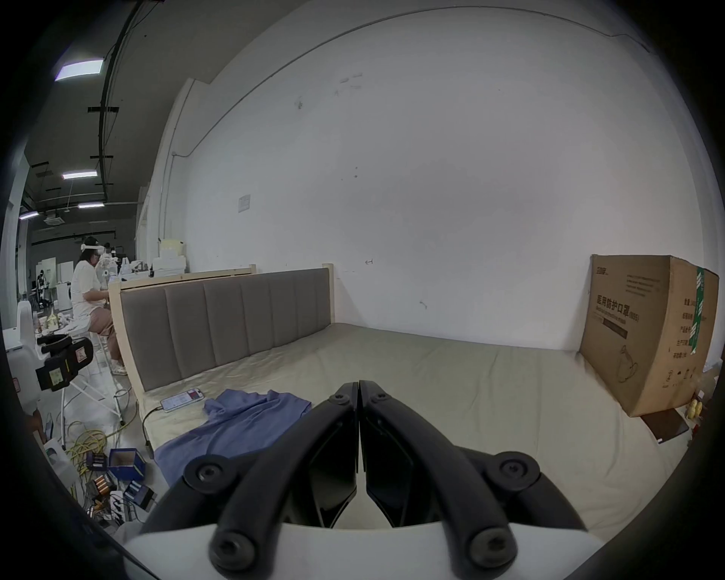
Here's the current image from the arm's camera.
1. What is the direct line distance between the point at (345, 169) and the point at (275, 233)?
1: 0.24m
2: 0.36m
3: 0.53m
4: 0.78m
4
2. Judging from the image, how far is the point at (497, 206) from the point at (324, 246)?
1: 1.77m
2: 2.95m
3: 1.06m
3
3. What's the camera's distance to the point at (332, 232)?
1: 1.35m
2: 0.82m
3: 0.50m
1
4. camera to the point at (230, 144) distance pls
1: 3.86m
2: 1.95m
2
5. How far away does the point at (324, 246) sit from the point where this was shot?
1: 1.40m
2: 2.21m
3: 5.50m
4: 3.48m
1
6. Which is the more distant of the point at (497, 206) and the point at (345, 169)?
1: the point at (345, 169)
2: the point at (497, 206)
1
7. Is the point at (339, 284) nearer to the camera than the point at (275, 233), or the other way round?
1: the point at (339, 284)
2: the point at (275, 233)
1
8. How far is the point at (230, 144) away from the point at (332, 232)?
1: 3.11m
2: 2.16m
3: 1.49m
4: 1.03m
2
